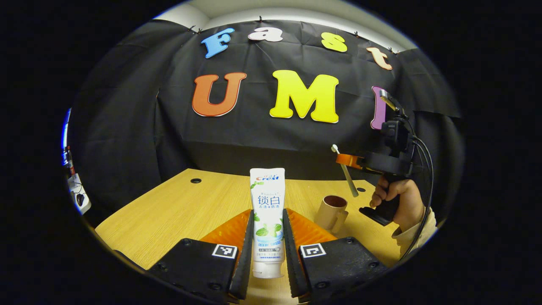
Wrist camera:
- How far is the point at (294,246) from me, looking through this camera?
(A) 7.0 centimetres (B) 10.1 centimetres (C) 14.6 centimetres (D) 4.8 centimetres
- (A) 7.0 centimetres
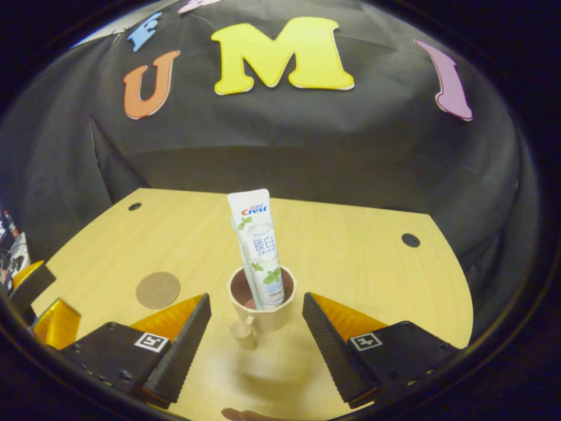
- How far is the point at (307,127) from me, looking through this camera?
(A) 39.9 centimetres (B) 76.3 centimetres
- (A) 39.9 centimetres
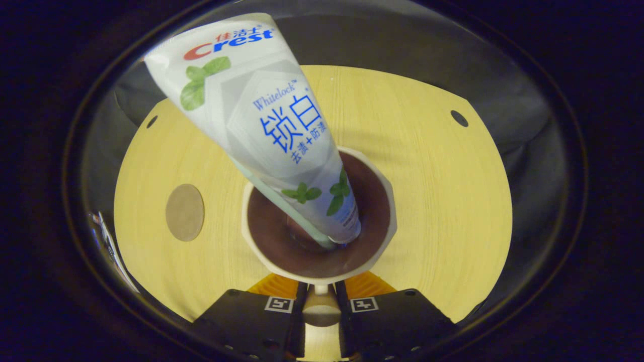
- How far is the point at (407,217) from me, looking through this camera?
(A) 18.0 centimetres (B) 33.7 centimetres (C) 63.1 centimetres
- (A) 18.0 centimetres
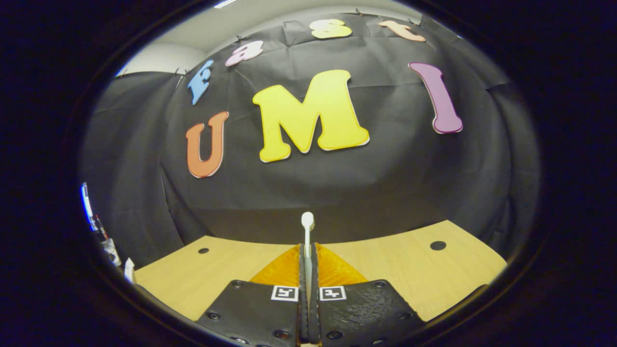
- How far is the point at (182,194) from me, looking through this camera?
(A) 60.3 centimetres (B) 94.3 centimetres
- (A) 60.3 centimetres
